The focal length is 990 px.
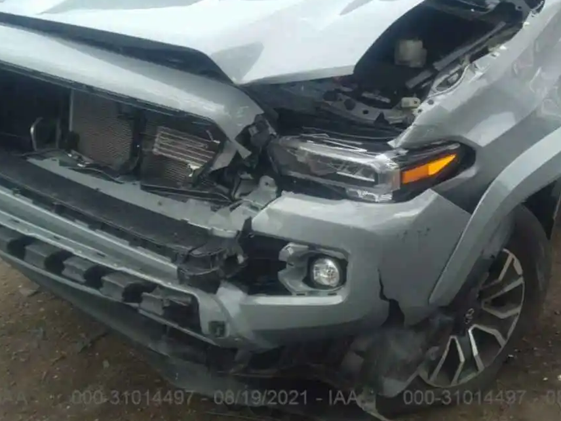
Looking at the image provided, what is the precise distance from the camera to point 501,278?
11.2ft

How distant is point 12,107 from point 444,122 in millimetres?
1600

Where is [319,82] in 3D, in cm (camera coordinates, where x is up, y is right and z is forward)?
(39, 12, 303)

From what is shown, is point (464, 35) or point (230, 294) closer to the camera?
point (230, 294)

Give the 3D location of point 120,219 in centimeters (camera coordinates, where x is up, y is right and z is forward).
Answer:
(-2, -47, 303)

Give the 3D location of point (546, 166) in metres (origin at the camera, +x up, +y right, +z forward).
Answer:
(0.15, 0.90, 3.26)

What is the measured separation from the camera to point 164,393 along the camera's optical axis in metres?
3.57

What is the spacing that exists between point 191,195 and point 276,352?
541 mm

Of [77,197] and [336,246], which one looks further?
[77,197]

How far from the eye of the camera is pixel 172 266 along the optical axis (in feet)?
9.34

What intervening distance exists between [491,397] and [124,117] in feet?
5.34

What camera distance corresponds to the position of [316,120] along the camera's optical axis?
2.93m

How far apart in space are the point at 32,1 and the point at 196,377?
1.31 m

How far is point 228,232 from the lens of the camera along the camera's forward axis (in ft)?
9.19

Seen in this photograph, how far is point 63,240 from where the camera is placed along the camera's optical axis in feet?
10.1

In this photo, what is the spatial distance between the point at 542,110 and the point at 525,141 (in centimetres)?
16

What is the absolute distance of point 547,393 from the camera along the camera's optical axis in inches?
142

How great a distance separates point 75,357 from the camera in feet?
12.5

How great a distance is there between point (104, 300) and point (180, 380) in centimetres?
33

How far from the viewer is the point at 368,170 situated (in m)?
2.75
